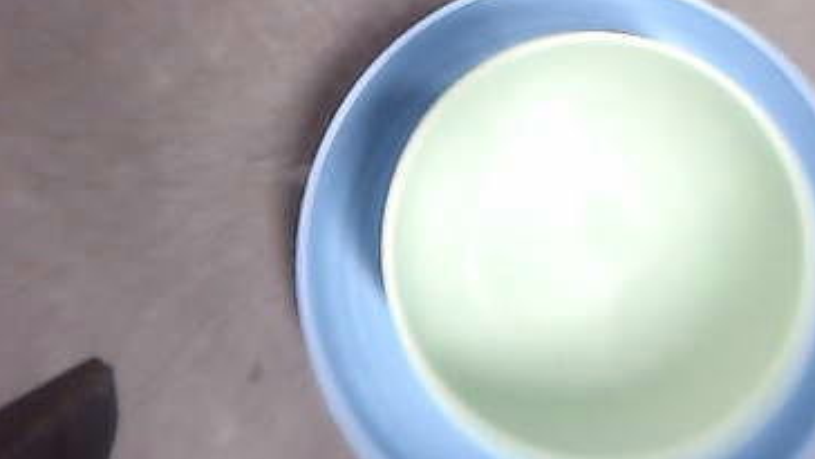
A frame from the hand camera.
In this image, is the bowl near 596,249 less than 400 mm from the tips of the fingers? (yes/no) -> Yes.
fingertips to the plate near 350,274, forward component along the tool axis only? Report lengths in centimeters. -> About 20.0 cm, forward only.
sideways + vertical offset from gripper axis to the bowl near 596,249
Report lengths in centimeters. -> In the tool frame, pointing the fingers straight at the bowl near 596,249 calls for a shift of 3.5 cm to the right and 9.3 cm down.
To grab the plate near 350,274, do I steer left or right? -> The plate near 350,274? left.
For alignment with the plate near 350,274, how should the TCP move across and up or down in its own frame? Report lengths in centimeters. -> Go 5.0 cm to the left and 9.2 cm down.
